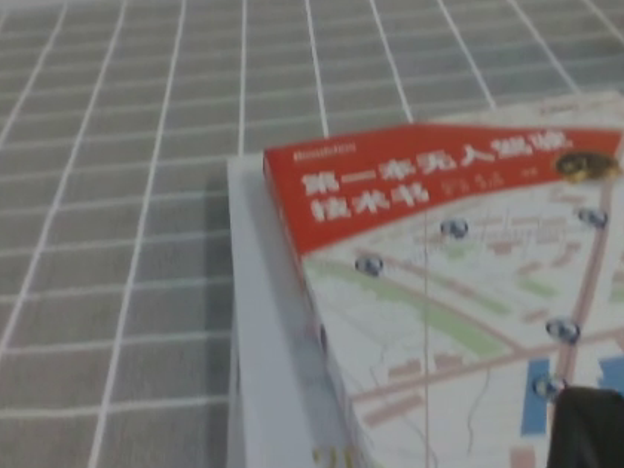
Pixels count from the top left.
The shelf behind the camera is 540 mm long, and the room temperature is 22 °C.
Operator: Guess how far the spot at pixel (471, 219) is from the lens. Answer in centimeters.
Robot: 35.9 cm
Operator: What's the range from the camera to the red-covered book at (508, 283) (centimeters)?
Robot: 32.3 cm
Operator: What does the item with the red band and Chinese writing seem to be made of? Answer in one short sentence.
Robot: It seems to be made of paper.
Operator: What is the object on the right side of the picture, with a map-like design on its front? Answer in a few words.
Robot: A book
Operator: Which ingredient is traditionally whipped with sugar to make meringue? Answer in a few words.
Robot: Egg whites
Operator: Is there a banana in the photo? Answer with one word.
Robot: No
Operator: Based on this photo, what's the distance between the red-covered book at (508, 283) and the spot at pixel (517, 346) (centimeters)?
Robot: 3.4 cm
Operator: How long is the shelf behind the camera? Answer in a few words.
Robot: 540 mm
